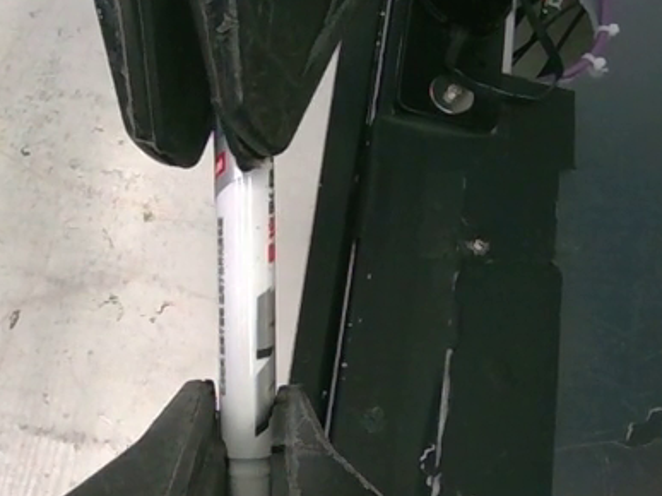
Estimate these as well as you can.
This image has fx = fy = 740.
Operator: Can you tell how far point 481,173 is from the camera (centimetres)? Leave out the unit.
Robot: 49.4
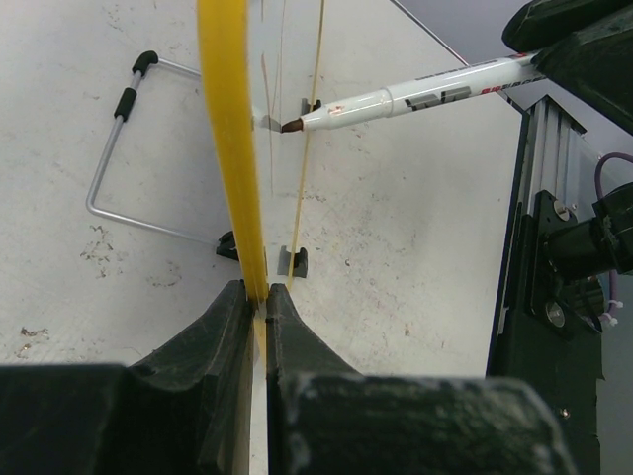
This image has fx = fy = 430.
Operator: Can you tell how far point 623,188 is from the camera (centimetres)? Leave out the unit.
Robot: 46.7
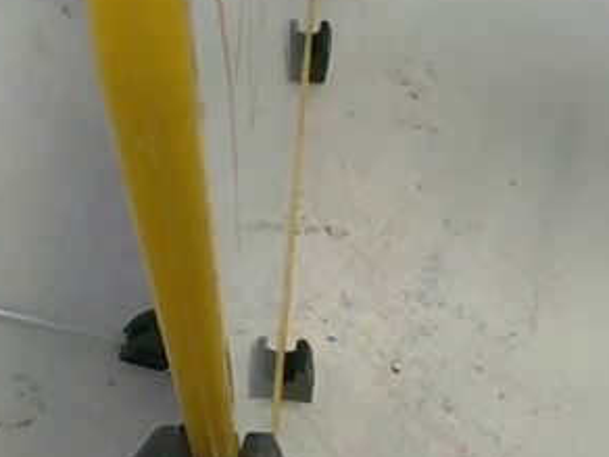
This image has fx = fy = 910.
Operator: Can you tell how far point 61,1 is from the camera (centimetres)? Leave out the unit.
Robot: 38.3
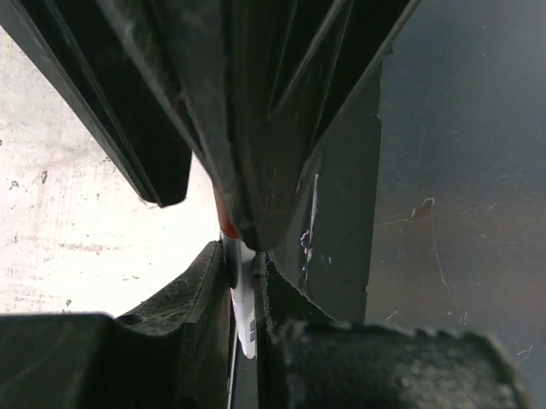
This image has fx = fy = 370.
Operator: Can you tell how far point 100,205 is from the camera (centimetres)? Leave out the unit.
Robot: 31.7
